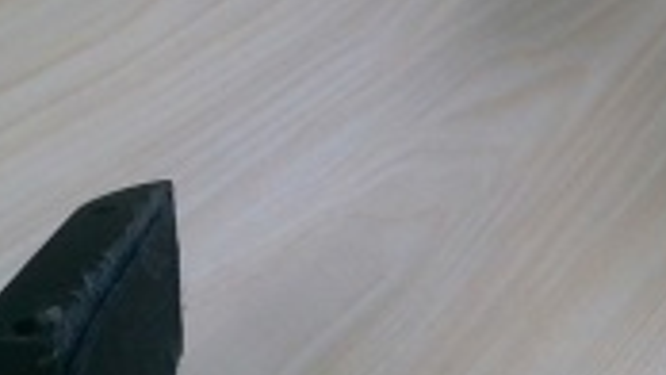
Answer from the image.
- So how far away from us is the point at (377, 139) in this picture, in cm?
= 30.6
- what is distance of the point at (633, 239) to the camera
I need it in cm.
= 30.1
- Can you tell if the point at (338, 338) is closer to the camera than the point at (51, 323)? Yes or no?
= no
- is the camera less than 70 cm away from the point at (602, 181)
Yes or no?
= yes
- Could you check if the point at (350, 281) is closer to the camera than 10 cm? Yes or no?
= no
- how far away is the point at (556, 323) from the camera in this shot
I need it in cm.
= 28.1
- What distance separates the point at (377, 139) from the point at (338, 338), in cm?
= 7.8
